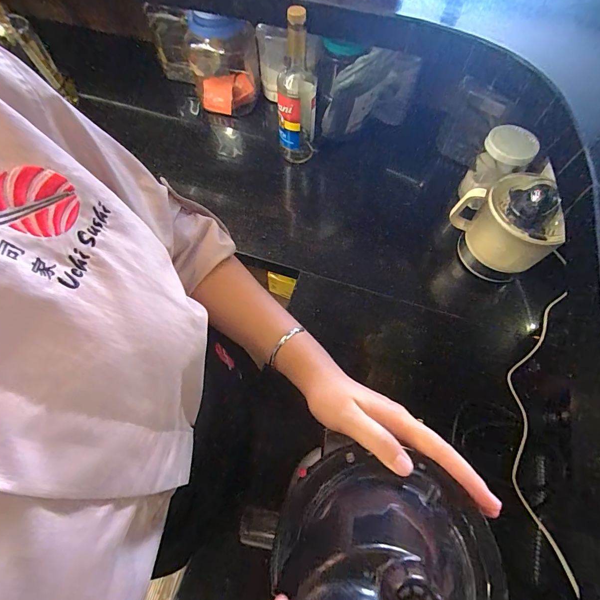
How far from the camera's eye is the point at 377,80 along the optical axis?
2.150 ft

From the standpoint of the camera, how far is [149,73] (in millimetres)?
923

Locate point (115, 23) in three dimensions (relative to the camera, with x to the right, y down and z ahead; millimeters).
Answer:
(-475, -715, 846)

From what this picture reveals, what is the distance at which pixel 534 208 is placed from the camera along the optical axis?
551mm

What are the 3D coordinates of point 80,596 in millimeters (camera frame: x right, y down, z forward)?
(-105, 141, 179)

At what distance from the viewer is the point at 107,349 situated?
188 mm

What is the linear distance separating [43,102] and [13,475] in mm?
202

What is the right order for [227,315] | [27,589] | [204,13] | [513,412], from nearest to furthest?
[27,589] < [227,315] < [513,412] < [204,13]

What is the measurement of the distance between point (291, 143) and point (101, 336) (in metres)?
0.666

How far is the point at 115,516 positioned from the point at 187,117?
3.578ft

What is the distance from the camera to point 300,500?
1.163 ft

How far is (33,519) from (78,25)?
46.64 inches

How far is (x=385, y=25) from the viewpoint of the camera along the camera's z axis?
1.778 ft

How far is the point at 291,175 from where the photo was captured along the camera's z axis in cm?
96.4

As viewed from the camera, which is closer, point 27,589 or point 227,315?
point 27,589

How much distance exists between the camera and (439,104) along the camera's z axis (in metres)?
0.713

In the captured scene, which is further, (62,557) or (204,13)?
(204,13)

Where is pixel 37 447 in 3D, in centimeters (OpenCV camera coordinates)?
(-12.1, 6.7, 16.7)

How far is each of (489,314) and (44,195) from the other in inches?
28.01

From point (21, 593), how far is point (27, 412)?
73 millimetres

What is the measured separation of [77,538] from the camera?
0.589 ft

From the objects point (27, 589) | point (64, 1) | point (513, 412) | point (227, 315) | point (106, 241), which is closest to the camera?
point (27, 589)
